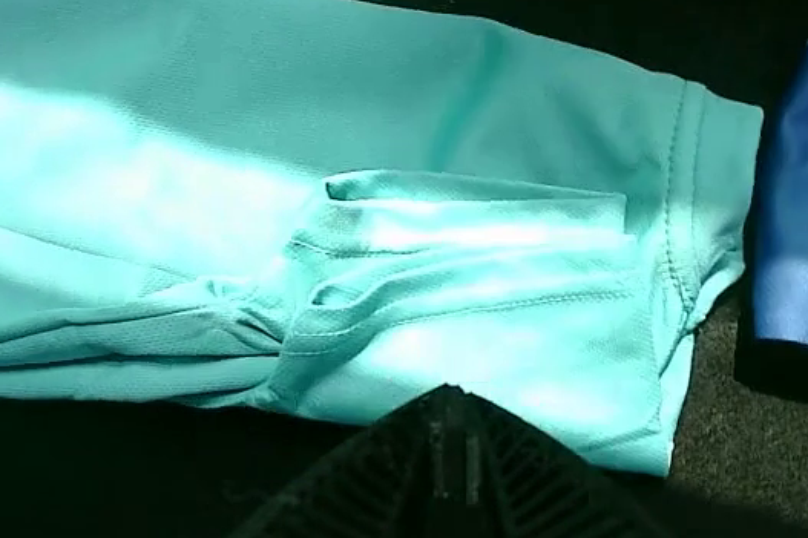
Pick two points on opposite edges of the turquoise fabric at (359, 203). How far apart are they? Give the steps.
Physical size ~ 14.2 cm
Endpoints: (334, 420), (383, 9)
Size in the image = sqrt((383 - 334)**2 + (420 - 9)**2) = 414 px
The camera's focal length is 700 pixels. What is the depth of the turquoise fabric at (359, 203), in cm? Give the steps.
Depth = focal length * physical size / size in the image = 700 * 14.2 / 414 = 24.0 cm
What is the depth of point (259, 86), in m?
0.244
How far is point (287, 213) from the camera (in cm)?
24.1
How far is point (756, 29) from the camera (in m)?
0.251
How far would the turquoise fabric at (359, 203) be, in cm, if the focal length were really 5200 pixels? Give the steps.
Depth = focal length * physical size / size in the image = 5200 * 14.2 / 414 = 178.4 cm
